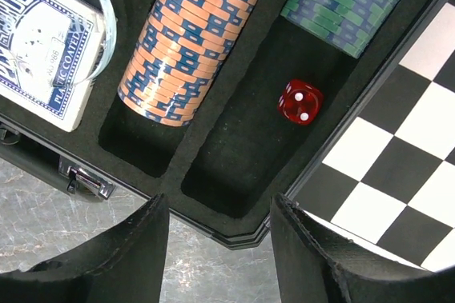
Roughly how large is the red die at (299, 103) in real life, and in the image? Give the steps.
Actual size ≈ 2.0 cm
Edge pixels: (290, 120), (310, 84)
Size in the image = sqrt((310 - 290)^2 + (120 - 84)^2) = 41 px
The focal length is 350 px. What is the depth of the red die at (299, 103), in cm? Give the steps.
Depth = focal length * actual size / size in the image = 350 * 2.0 / 41 = 17.1 cm
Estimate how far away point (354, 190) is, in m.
0.235
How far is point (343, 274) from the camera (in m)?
0.063
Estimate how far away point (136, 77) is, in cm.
15.6
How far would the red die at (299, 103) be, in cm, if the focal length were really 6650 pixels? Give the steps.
Depth = focal length * actual size / size in the image = 6650 * 2.0 / 41 = 324.4 cm
